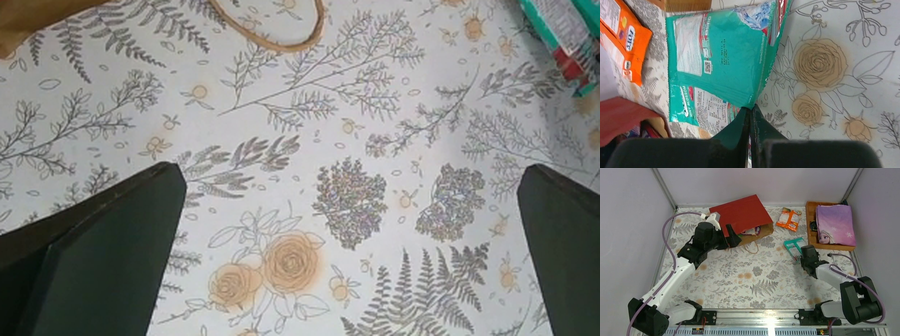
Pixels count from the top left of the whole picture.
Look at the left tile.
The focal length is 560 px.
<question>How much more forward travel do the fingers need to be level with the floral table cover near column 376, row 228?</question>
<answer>Around 110 millimetres.</answer>
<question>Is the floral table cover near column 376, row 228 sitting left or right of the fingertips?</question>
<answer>Right.</answer>
